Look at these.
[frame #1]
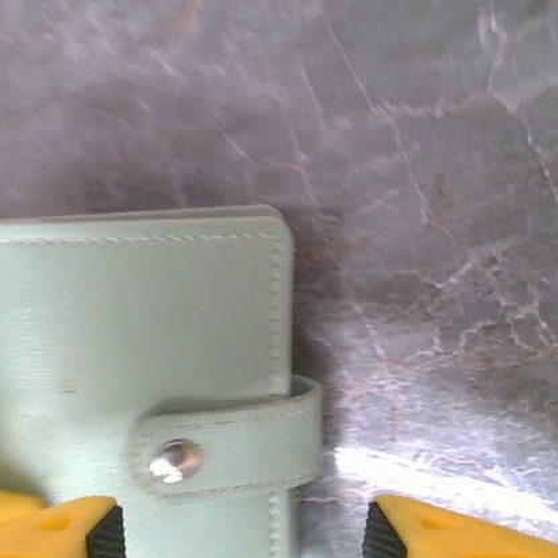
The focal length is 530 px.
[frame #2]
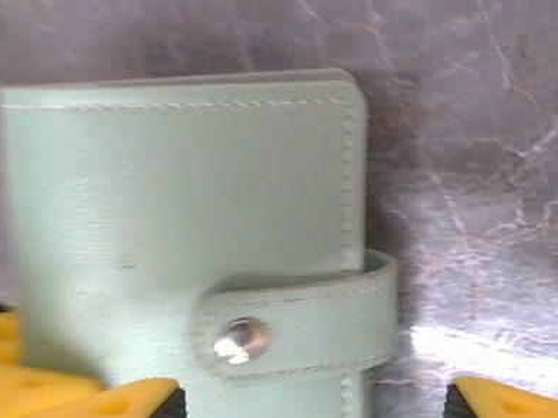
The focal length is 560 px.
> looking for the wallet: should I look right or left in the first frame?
Left
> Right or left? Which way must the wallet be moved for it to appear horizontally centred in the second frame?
Right
